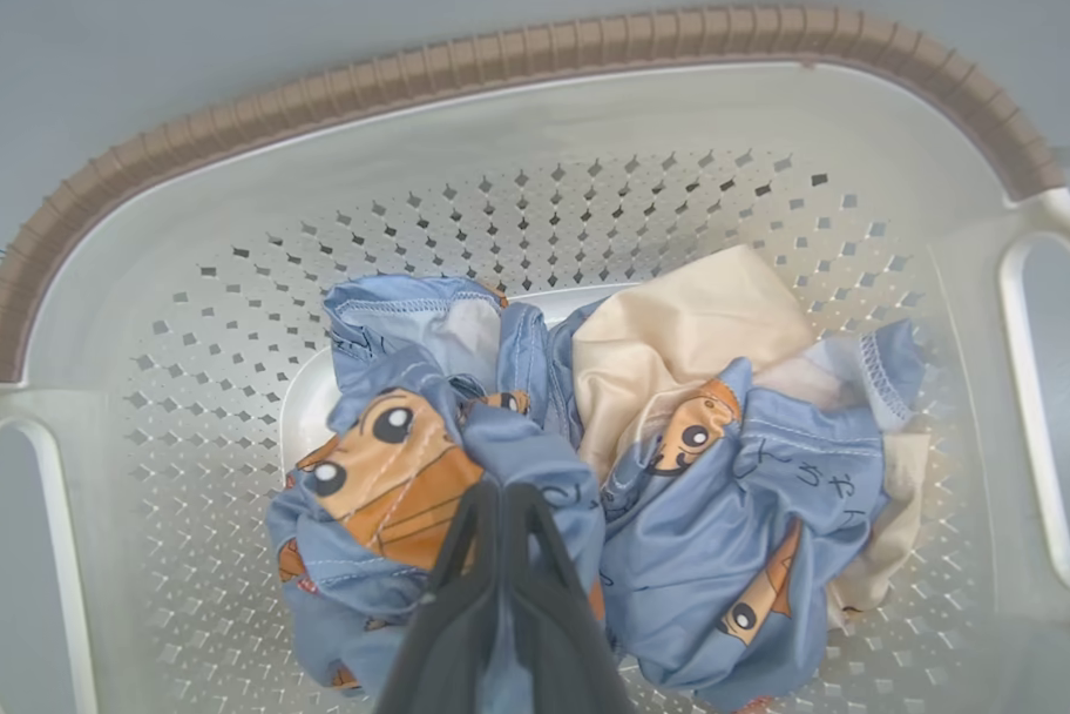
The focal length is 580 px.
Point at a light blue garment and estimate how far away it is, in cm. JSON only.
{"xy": [787, 472], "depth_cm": 17.3}
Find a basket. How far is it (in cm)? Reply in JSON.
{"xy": [542, 159], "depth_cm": 17.5}
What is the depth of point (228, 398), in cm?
21.0
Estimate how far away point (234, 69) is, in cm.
13.9
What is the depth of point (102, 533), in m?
0.160
